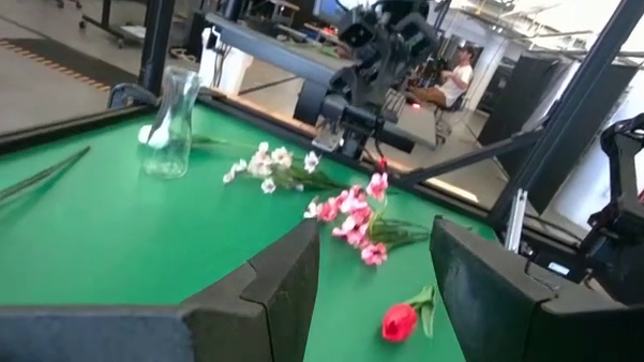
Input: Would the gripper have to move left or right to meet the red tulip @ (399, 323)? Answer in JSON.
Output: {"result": "right"}
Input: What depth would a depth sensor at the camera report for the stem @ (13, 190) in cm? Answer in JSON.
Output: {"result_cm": 34.2}
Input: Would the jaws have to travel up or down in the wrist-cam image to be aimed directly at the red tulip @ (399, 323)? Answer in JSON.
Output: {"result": "down"}
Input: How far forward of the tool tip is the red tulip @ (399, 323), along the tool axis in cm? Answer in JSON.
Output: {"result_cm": 18.1}
